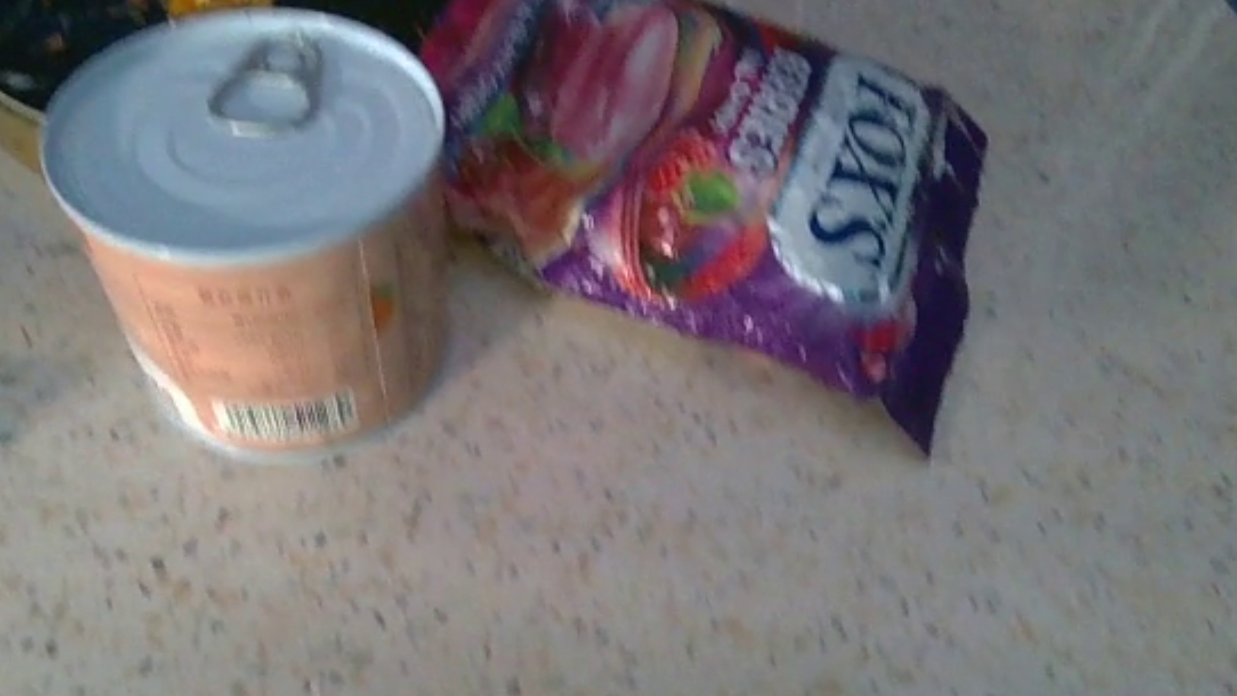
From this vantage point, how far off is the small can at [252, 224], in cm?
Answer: 15.5 cm
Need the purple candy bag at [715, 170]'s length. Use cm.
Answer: 16.3 cm
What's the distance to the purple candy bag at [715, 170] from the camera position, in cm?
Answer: 21.4 cm
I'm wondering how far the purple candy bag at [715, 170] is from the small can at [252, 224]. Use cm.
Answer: 11.3 cm
